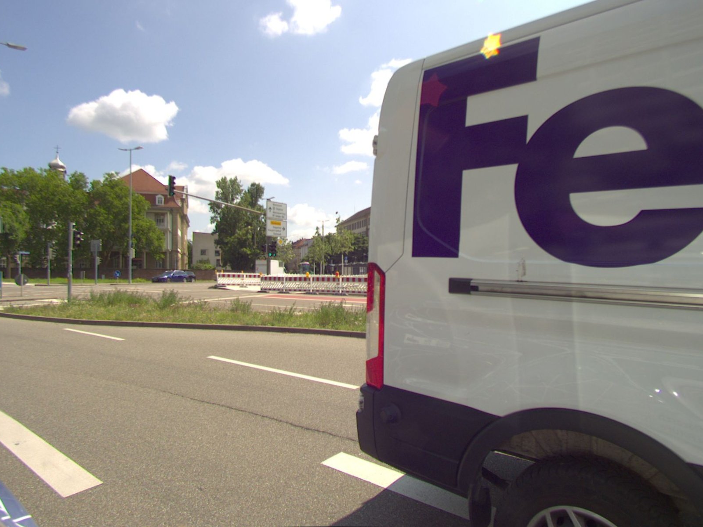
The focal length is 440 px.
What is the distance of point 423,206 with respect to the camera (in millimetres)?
2067

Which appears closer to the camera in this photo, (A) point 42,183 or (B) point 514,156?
(B) point 514,156

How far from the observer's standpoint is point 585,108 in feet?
5.42

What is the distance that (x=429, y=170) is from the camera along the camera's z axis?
2.04 m

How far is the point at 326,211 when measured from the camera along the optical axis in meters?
2.31

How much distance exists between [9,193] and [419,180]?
287 ft

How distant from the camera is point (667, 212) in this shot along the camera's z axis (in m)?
1.50

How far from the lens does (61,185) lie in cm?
7160

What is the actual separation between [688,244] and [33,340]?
35.3ft

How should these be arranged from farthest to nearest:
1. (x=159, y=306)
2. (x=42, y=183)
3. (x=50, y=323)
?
(x=42, y=183), (x=159, y=306), (x=50, y=323)

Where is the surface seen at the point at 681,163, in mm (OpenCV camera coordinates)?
(1061, -314, 1456)

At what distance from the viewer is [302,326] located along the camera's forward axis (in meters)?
9.86

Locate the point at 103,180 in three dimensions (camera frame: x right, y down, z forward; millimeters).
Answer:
(-43892, -14292, 75739)

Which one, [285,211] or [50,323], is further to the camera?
[285,211]

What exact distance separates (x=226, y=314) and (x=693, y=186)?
12011mm

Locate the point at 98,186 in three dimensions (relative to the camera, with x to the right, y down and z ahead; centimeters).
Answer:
(-4526, -1331, 7656)

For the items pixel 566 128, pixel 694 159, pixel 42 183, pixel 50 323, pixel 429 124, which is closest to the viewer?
pixel 694 159

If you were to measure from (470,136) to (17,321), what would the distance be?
48.0 ft

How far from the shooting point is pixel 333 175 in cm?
233

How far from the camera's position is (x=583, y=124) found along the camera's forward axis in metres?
1.65

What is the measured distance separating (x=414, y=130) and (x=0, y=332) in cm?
1185

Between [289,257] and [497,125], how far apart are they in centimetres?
4458

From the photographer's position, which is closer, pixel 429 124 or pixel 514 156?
pixel 514 156
